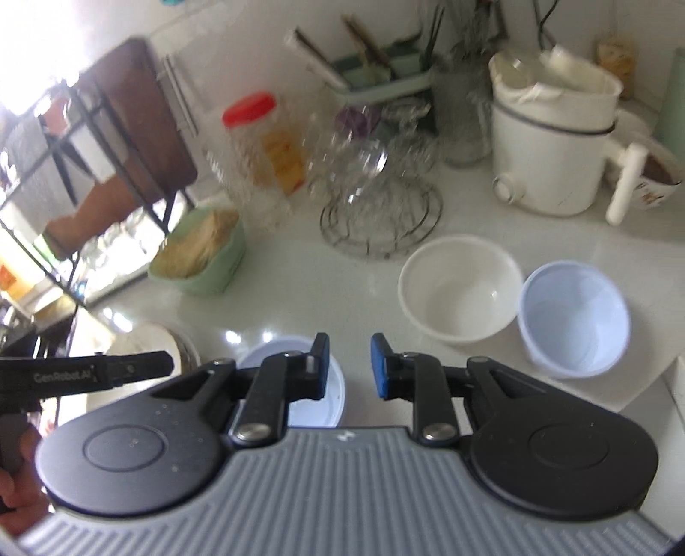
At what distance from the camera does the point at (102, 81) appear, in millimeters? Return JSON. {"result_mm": 339}
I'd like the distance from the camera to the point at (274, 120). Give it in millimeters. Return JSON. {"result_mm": 446}
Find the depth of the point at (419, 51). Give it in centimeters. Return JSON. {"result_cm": 44.0}
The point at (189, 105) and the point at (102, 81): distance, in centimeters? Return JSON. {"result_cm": 17.5}
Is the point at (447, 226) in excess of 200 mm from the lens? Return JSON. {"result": true}
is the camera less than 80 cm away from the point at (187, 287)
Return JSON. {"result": true}
